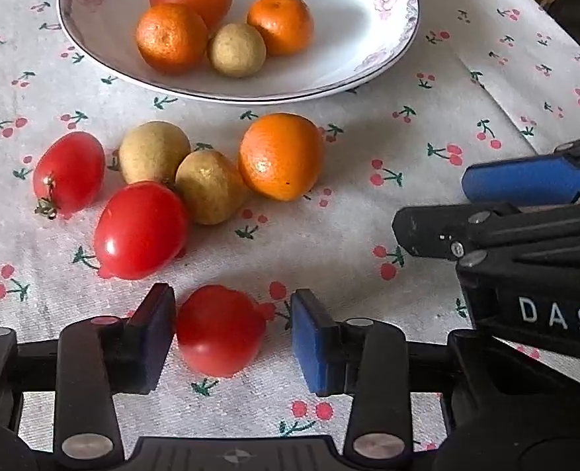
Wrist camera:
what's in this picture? a black gripper is positioned around a red tomato on a white tablecloth with a red and green print, with more tomatoes, small oranges and tan potato-like items nearby and a white dish at the top.
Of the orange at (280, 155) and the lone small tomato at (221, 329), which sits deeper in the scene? orange
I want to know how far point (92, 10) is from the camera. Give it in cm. 21.2
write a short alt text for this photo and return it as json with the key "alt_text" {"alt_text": "black gripper fingers on either side of a red tomato, with more produce and a dish nearby on a patterned tablecloth"}
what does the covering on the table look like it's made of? it looks like it's made of fabric.
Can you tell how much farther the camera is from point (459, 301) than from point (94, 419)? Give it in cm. 11.4
